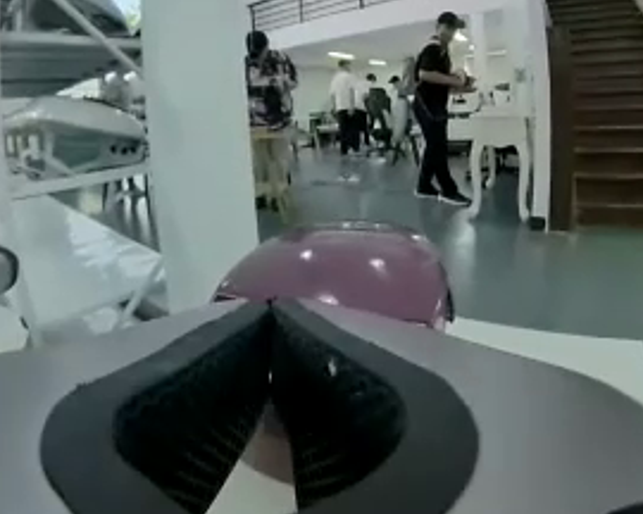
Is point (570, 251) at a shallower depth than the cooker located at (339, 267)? No
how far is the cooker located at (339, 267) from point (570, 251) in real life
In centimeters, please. 215.2 centimeters
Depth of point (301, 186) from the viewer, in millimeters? 4031 millimeters
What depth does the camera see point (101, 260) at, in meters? 1.357 meters
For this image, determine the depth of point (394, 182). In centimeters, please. 397.7 centimeters
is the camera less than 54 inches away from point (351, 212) No
